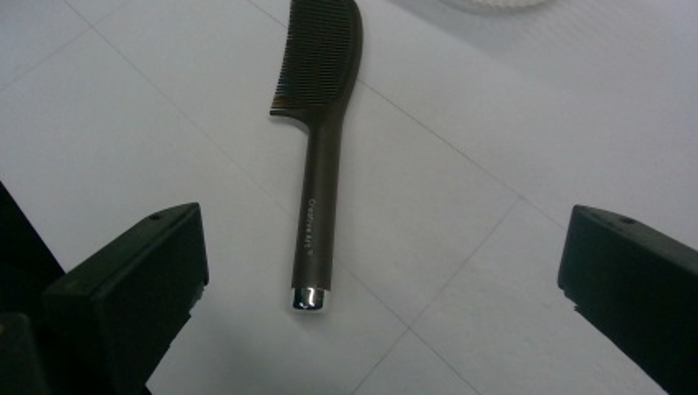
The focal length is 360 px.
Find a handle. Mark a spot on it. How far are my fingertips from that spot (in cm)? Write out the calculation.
Where the fingertips would meet: at (376, 218), depth ≈ 11.2 cm
Handle: at (311, 283), depth ≈ 16.6 cm
Ahead = object depth − fingertip depth = 16.6 − 11.2 = 5.4 cm
Right of the fingertips ≈ -2.6 cm
Down from the fingertips ≈ 3.4 cm
Total distance = √(ahead² + right² + down²) = √(5.4² + (-2.6)² + 3.4²) = 6.9 cm
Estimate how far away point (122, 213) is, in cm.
20.8
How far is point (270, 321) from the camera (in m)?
0.182
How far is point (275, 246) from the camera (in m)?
0.195
